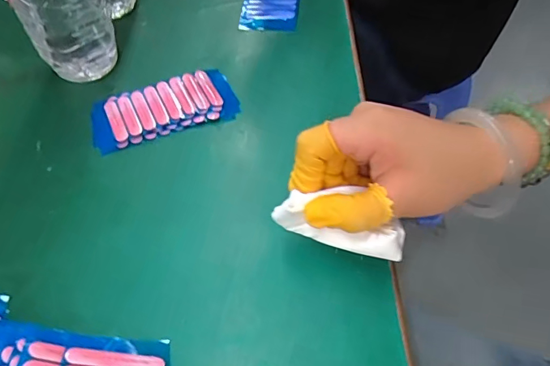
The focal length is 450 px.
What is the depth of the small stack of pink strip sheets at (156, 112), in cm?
38.0
